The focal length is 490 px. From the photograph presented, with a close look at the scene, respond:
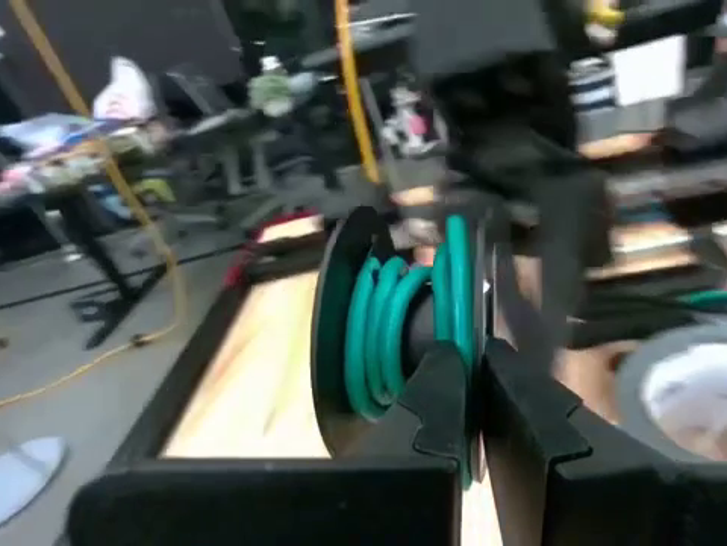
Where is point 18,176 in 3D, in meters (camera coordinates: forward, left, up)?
(2.133, 1.393, 0.391)

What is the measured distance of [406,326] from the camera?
11.8 centimetres

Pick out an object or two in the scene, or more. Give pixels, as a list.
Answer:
- teal-green cord coil [393, 316]

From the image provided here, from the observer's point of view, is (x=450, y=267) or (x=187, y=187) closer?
(x=450, y=267)

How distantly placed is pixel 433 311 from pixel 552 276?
8.0 cm

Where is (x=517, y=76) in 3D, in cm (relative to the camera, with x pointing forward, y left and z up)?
(17.6, -5.7, 7.2)

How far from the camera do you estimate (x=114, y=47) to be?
3.187 meters

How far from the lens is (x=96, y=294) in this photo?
10.050 feet

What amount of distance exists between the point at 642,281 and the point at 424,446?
40.5cm

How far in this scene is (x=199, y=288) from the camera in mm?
2735

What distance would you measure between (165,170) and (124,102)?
478 millimetres

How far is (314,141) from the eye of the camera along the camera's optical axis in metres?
2.188

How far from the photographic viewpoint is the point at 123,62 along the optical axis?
3.188 m

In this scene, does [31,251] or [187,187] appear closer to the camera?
[187,187]

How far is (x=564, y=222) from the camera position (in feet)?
0.558

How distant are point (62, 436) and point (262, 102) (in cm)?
150.5

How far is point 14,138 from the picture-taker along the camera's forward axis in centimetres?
226.1

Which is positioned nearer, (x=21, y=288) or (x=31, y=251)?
(x=21, y=288)
